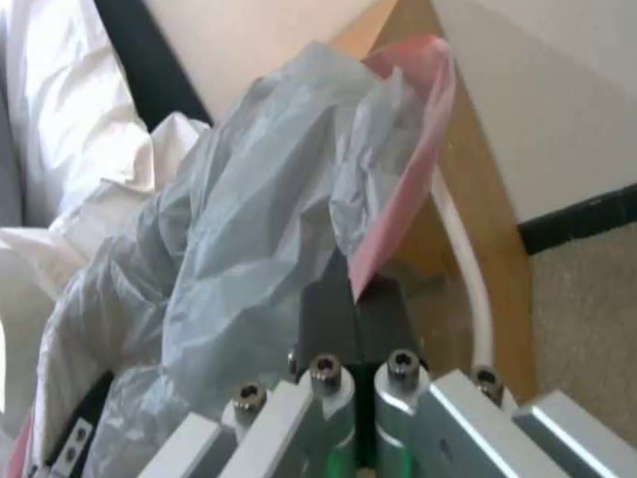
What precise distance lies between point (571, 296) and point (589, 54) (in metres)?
0.276

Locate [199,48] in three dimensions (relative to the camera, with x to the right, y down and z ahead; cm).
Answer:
(-23.9, -28.8, 77.8)

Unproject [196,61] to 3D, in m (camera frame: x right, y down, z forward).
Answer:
(-0.249, -0.274, 0.795)

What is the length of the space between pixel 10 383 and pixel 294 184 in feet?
1.194

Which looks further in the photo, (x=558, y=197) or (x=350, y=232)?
(x=558, y=197)

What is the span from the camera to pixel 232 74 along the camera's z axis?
2.556 feet

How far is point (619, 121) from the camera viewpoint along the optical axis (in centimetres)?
57.3

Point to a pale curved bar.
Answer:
(466, 246)

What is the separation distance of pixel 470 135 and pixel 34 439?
1.886 ft

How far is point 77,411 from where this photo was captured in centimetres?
22.5

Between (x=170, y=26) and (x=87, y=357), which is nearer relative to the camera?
(x=87, y=357)

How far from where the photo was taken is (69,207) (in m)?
0.669

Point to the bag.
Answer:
(404, 183)

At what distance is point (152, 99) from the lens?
78.0 centimetres

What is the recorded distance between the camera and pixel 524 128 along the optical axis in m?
0.627

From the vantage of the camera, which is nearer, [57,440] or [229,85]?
[57,440]

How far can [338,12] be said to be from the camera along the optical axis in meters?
0.645

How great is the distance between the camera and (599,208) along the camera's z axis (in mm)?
639

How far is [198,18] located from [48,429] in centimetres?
67.0
